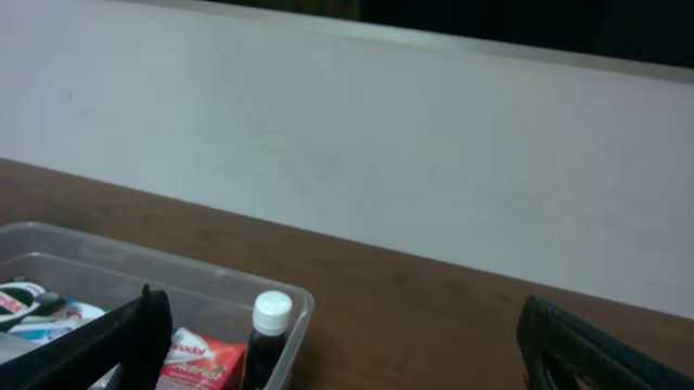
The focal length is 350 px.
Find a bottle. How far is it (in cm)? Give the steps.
Location: (273, 301)
Endpoints: (249, 338), (284, 344)
Apparent size = sqrt((284 - 249)**2 + (344 - 338)**2) = 36 px
Actual size ~ 2.8 cm
Distance = focal length * actual size / apparent size = 350 * 2.8 / 36 = 27.2 cm
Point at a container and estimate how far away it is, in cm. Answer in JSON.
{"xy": [94, 269], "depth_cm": 36.1}
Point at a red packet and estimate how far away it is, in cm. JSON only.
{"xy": [203, 363], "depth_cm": 30.5}
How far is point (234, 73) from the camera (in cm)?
61.9
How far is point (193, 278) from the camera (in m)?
0.346
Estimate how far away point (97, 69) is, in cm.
67.1
